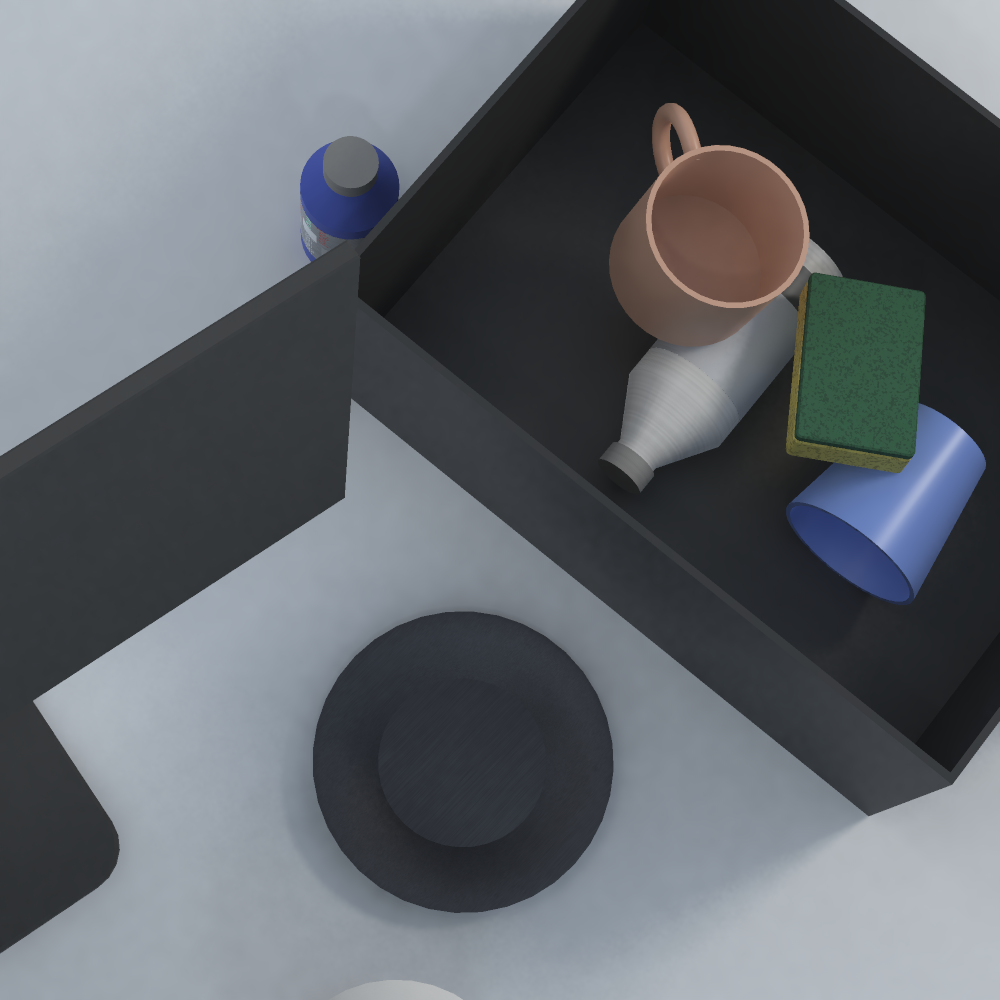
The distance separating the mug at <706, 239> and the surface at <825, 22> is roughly 0.13 m.
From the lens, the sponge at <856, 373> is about 1.22 m away.
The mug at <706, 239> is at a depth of 1.26 m.
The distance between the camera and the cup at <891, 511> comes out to 1.22 m.
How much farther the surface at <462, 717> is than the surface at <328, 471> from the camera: 0.19 m.
